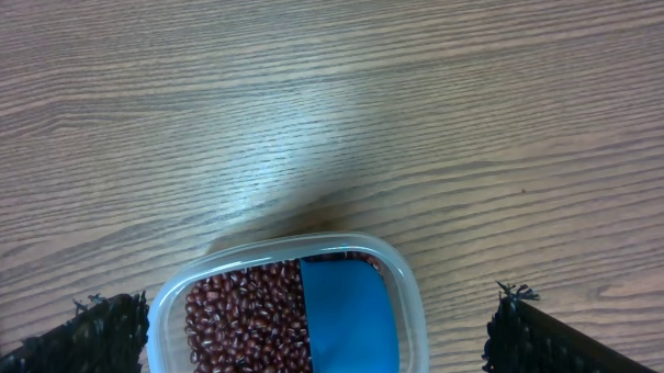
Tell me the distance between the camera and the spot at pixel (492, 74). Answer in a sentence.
From where the picture was taken, the spot at pixel (492, 74) is about 281mm away.

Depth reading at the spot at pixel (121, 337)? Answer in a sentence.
From where the picture was taken, the spot at pixel (121, 337) is about 81mm away.

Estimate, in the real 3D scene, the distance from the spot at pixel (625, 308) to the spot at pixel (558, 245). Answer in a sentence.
The distance from the spot at pixel (625, 308) to the spot at pixel (558, 245) is 78mm.

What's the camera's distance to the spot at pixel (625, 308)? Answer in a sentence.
The camera sees the spot at pixel (625, 308) at a depth of 294mm.

